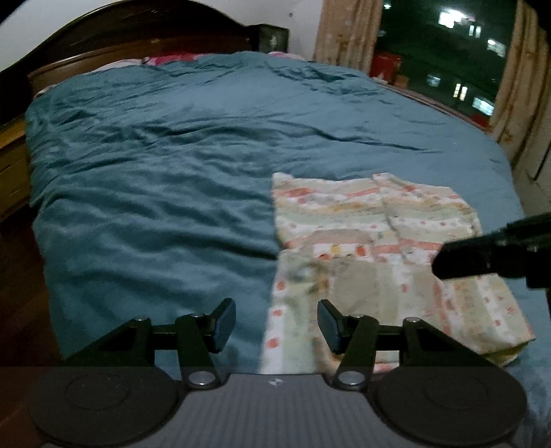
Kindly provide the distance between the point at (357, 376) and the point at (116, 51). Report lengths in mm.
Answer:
about 1922 mm
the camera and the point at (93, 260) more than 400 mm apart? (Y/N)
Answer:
N
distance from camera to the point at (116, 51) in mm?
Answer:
about 1051 mm
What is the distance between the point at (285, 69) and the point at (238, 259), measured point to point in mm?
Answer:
about 1502 mm
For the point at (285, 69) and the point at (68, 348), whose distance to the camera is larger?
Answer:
the point at (285, 69)
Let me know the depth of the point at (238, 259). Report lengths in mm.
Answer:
about 261 mm
